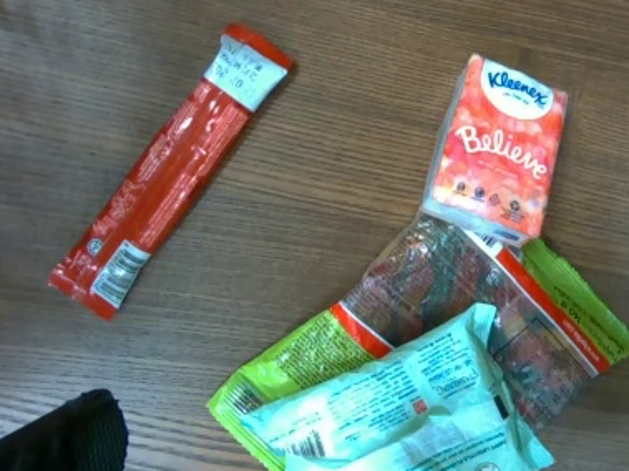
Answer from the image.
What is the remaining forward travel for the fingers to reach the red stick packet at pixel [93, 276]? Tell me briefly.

14.5cm more.

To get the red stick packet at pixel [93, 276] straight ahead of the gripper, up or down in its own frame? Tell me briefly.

It's down in the gripper's frame.

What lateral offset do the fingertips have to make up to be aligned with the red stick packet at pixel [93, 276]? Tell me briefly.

14.2cm to the left, roughly.

